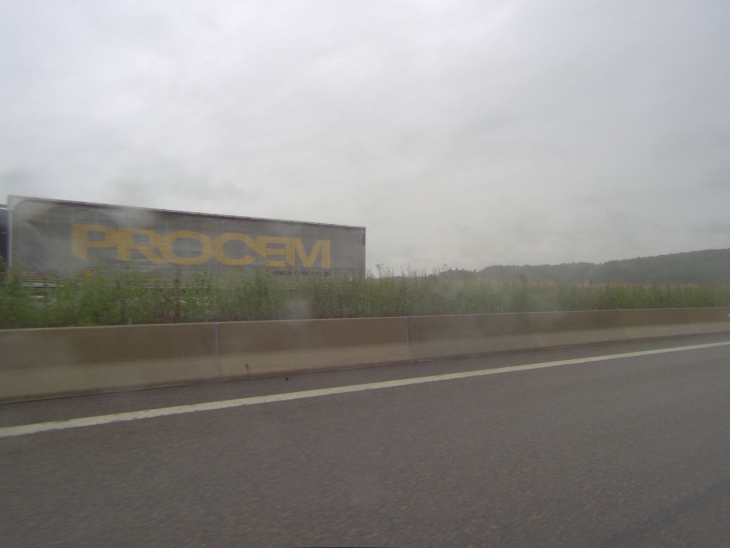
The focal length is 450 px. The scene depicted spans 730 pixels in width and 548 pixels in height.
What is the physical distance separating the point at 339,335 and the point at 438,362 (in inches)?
77.2

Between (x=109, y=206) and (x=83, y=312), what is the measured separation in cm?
1086

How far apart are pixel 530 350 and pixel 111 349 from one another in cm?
799

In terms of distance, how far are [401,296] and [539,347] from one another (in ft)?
10.8

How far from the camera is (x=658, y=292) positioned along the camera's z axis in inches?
574

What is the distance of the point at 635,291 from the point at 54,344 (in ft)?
49.1

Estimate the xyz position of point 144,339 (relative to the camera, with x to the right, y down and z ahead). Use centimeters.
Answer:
(-300, 86, 599)

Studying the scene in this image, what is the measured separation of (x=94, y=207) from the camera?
15.2 metres

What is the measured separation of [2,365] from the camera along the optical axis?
514cm

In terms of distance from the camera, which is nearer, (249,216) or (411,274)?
(411,274)

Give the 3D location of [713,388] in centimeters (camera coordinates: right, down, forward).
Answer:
(487, 154, 649)

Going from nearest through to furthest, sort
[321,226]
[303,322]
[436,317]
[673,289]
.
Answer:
[303,322], [436,317], [673,289], [321,226]

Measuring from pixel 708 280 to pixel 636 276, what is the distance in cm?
516

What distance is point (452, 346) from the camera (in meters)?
8.83

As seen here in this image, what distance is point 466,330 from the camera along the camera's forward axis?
9.24 metres

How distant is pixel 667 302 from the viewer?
15328 millimetres

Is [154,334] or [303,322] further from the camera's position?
[303,322]

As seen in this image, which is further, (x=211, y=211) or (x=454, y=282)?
(x=211, y=211)

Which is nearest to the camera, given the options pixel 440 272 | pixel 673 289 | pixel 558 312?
pixel 440 272

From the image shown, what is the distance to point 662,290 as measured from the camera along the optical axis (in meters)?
14.6

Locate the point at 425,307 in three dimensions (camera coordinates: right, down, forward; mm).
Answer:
(1270, 668, 9462)

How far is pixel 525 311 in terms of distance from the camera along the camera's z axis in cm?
1039

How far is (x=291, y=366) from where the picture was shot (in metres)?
6.93
